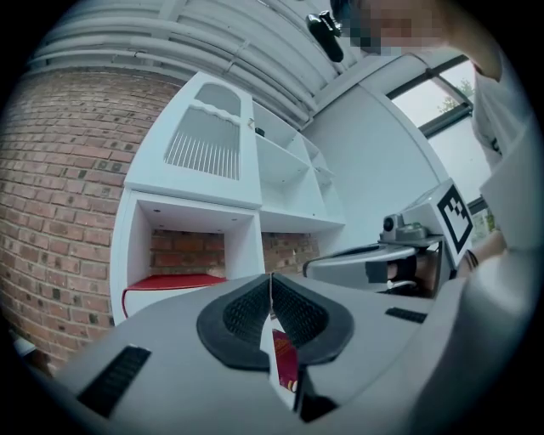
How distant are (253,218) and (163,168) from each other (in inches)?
9.03

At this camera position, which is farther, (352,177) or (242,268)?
(352,177)

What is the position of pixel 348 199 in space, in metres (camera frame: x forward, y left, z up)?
(1.035, -0.694, 0.141)

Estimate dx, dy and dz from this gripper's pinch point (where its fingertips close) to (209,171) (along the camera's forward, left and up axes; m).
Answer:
(0.160, 0.149, 0.154)

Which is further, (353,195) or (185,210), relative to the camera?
(353,195)

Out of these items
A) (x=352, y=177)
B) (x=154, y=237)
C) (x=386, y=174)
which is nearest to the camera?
(x=154, y=237)

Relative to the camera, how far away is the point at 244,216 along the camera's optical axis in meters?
0.32

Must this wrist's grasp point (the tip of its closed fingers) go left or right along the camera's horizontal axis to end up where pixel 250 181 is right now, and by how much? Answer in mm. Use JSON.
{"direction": "left", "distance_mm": 62}

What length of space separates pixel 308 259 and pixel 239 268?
67.5 centimetres

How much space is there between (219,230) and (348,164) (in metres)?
1.23

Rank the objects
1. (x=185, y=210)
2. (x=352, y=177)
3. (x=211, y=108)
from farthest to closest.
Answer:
(x=352, y=177), (x=211, y=108), (x=185, y=210)

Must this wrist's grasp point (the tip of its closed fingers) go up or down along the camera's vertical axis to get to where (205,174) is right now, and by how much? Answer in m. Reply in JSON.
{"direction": "up", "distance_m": 0.141}

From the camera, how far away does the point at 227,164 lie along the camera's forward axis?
1.007 ft

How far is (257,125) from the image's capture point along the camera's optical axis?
681 mm

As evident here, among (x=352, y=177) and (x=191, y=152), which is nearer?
(x=191, y=152)

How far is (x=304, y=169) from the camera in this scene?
0.70m

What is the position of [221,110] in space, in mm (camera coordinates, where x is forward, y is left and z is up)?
(348, 168, 357)

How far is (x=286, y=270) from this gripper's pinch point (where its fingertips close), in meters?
0.68

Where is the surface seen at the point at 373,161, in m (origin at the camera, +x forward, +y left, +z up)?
(0.893, -0.892, 0.463)

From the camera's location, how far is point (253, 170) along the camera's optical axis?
34.8cm

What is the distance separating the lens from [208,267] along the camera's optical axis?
18.62 inches

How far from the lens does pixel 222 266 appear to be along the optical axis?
51.0 cm

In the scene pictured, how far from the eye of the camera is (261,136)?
471 millimetres

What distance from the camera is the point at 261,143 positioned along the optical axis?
491 mm

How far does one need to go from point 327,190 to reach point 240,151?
734mm

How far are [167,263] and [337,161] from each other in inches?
58.39

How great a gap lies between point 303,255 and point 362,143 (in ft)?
3.79
